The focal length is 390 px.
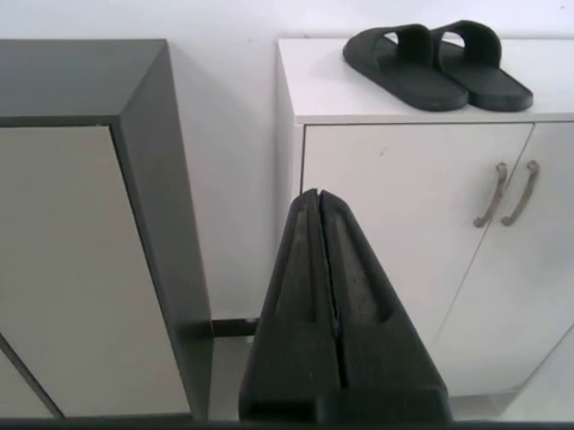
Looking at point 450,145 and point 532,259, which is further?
point 532,259

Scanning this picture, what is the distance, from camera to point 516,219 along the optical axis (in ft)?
1.130

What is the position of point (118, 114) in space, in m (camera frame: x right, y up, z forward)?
(-0.117, 0.070, 0.270)

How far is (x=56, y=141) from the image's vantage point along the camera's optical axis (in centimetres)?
27.4

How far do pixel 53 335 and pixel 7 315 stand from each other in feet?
0.159

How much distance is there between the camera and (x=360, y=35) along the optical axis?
36.2 centimetres

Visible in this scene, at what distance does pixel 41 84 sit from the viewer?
30.9cm

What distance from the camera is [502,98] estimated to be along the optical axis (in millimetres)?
283

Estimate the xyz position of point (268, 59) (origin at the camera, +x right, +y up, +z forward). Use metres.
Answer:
(-0.021, 0.179, 0.447)

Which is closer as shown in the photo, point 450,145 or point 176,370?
point 450,145

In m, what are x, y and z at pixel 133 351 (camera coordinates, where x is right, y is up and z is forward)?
(-0.177, -0.158, 0.444)

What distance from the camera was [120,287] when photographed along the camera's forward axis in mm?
372

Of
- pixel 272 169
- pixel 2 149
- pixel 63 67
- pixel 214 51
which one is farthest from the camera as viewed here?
pixel 272 169

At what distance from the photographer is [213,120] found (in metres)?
0.489

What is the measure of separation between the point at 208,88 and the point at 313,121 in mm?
231

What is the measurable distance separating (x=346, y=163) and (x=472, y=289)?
230 mm

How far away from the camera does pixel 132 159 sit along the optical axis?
295mm

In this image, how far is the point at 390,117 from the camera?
28.2cm

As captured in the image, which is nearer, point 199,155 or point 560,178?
point 560,178

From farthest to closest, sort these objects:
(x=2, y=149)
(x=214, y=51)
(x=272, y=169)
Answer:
1. (x=272, y=169)
2. (x=214, y=51)
3. (x=2, y=149)

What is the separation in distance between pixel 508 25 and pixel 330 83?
27.2 centimetres

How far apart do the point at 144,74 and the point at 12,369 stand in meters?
0.375

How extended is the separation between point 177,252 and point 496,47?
0.382m
